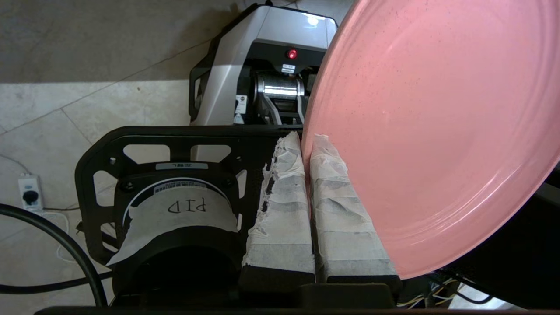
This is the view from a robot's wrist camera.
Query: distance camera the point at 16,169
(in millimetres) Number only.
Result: 970
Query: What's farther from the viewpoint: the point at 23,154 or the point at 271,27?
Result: point at 23,154
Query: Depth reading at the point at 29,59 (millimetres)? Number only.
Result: 860
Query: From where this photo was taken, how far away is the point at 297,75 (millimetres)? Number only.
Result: 941
